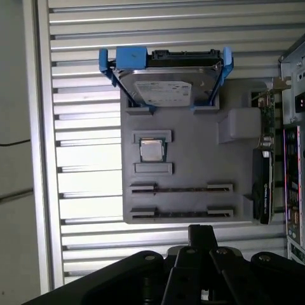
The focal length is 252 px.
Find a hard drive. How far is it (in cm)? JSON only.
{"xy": [164, 89], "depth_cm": 27.2}
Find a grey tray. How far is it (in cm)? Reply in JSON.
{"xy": [188, 152], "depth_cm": 36.8}
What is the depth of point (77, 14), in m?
0.373
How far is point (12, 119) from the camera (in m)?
1.192
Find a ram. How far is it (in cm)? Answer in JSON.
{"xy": [180, 188], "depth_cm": 36.6}
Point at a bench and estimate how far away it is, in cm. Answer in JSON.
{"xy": [81, 57], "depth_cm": 37.4}
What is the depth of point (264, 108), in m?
0.314
